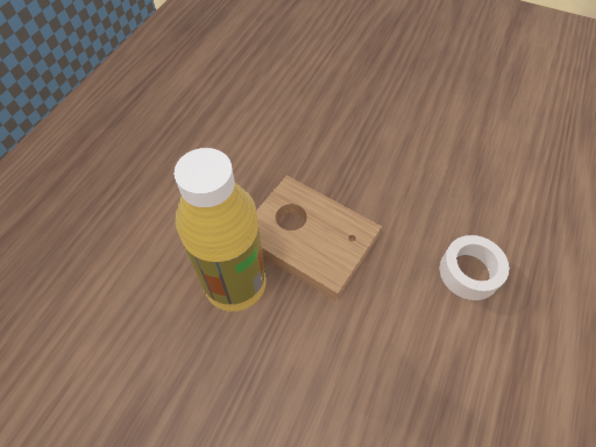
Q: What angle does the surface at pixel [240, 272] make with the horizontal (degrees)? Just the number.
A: 90
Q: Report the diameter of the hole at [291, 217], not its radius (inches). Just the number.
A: 1
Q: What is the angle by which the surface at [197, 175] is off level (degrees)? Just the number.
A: 0
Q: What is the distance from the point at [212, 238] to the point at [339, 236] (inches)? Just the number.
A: 5
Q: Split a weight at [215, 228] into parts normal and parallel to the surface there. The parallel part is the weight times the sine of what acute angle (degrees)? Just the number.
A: 68
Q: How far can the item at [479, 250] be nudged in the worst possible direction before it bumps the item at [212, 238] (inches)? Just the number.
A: 6
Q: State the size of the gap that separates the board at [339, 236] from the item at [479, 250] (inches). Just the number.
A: 2
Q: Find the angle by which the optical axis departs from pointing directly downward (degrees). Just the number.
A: 31
